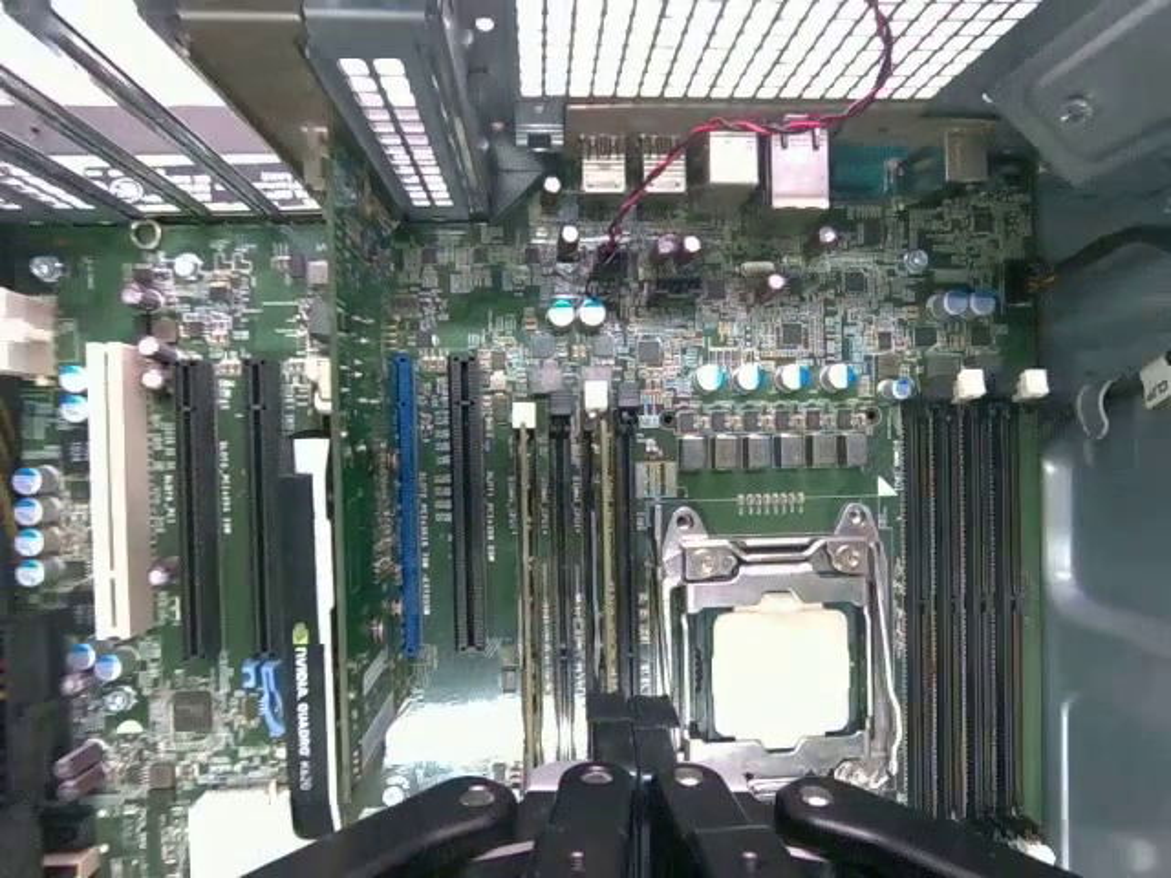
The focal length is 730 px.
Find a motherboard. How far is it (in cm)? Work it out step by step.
Pixel: (465, 480)
Edges: (41, 516), (1034, 493)
Span in the image = sqrt((1034 - 41)^2 + (516 - 493)^2) = 993 px
True span: about 31.0 cm
Distance = focal length * true span / span in the image = 730 * 31.0 / 993 = 22.8 cm
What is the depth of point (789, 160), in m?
0.201
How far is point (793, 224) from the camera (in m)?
0.215
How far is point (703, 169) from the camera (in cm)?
20.5
